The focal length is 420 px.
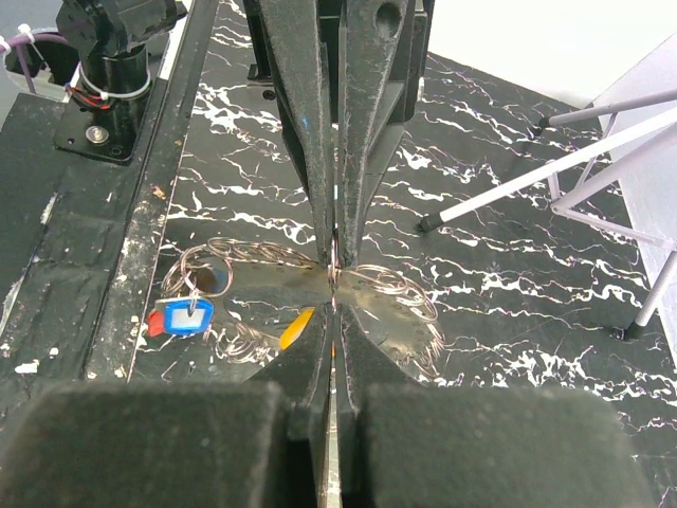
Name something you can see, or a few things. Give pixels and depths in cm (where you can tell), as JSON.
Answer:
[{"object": "yellow-orange key", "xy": [295, 326]}, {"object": "keyring", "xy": [334, 273]}, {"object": "blue key", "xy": [182, 315], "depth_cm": 37.5}]

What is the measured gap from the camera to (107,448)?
1.18 inches

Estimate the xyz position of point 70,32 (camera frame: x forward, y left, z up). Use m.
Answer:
(0.355, 0.233, 0.195)

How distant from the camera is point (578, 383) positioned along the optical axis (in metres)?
0.51

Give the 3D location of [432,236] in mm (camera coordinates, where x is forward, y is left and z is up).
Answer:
(519, -116, 27)

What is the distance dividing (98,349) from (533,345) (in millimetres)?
473

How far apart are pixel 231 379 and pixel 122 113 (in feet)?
0.97

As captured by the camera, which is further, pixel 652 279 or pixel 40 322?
pixel 652 279

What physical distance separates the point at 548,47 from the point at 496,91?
131 mm

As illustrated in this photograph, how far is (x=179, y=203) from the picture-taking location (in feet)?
1.37

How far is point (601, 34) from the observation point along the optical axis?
69.0 cm

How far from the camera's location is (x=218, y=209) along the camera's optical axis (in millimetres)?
431

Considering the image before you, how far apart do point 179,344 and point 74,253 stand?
12.5cm

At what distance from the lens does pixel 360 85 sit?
0.426ft

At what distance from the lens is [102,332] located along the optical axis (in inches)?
14.00

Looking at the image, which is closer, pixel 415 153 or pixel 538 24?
pixel 415 153

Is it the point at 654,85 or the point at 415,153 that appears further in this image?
the point at 654,85

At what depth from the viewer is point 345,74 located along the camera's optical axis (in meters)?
0.13
